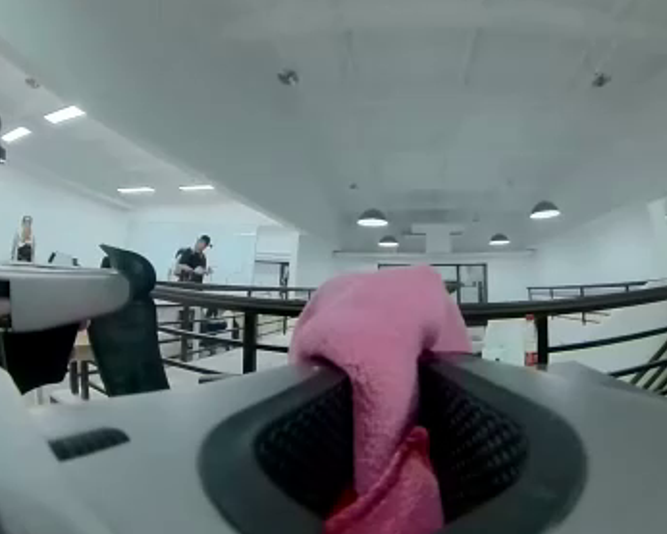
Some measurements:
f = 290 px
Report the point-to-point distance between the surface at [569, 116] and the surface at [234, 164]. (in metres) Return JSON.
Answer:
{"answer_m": 4.74}
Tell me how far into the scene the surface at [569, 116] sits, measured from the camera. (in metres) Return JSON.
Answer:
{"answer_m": 2.89}
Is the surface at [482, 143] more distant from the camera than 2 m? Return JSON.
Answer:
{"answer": true}
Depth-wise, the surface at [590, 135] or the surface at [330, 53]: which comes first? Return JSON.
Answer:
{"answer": "surface at [330, 53]"}
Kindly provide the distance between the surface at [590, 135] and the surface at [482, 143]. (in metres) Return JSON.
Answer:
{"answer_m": 1.84}
